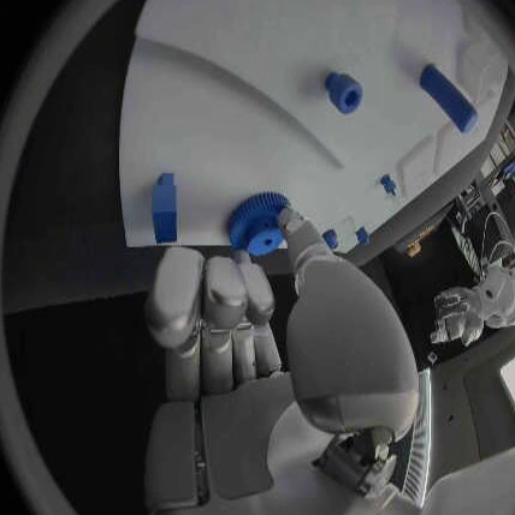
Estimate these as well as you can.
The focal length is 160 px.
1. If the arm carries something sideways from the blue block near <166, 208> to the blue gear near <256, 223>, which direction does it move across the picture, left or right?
right
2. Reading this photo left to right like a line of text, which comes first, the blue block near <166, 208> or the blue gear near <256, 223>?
the blue block
